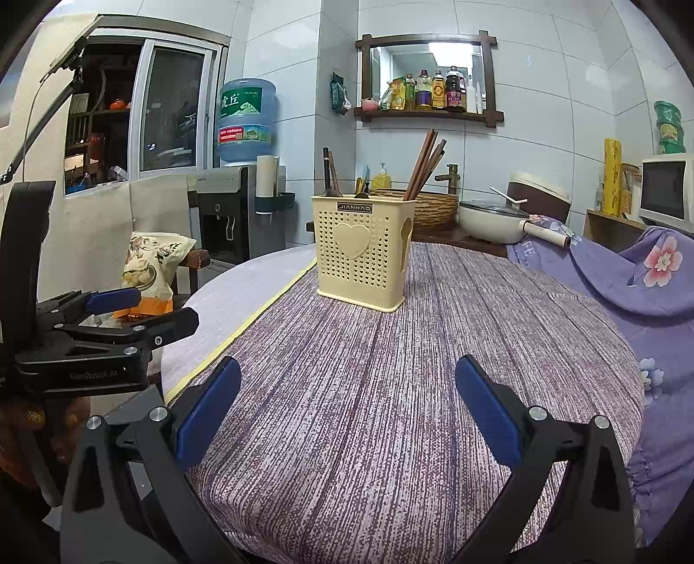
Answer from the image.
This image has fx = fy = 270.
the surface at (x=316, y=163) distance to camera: 1.091 metres
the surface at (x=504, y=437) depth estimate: 0.062 metres
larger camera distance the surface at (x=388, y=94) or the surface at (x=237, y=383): The surface at (x=388, y=94)
